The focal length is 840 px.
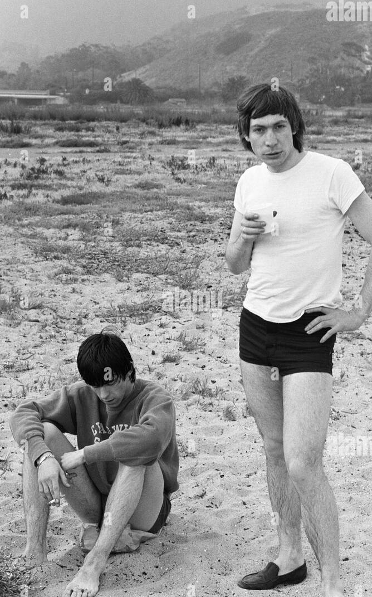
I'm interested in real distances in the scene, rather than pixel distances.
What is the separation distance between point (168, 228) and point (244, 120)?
25.1 feet

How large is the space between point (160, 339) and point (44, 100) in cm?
6731

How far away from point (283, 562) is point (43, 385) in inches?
110

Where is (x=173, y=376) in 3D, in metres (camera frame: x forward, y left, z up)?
(6.25, 0.09, -0.58)

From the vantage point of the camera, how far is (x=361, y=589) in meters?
3.64

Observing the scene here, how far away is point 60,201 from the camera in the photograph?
1279 cm

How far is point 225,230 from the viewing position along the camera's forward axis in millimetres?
10831

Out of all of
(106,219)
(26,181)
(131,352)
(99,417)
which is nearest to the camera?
(99,417)

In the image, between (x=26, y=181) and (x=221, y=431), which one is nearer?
(x=221, y=431)

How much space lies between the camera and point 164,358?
6536 millimetres

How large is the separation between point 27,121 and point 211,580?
3042 cm

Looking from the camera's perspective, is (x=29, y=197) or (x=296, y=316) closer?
(x=296, y=316)

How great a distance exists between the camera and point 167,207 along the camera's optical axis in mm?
12173

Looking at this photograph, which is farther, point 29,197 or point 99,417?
point 29,197

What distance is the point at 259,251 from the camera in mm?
3227

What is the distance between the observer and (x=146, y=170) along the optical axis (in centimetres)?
1681

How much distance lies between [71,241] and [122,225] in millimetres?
1098

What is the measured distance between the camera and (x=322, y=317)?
124 inches

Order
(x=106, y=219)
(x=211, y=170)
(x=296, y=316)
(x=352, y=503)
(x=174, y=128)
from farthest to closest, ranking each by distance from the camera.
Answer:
(x=174, y=128)
(x=211, y=170)
(x=106, y=219)
(x=352, y=503)
(x=296, y=316)

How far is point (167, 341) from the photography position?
6.93m

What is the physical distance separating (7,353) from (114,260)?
9.56 feet

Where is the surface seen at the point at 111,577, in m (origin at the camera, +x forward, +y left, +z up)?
(3.73, 0.33, -1.24)

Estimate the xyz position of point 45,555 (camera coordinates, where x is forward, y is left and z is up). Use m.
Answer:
(3.82, 0.64, -1.17)
